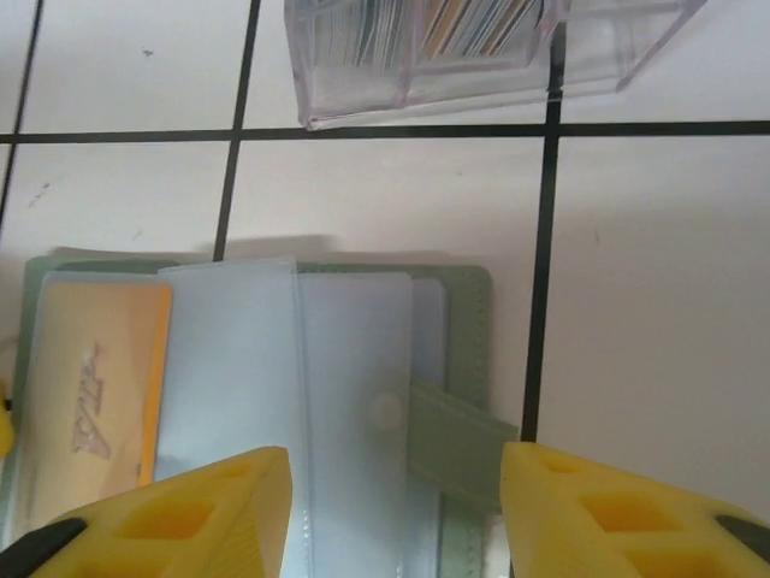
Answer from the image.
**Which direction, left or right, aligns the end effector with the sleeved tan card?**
In this image, the sleeved tan card sits on the gripper's left.

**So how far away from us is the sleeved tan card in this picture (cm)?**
The estimated depth of the sleeved tan card from the camera is 14.8 cm.

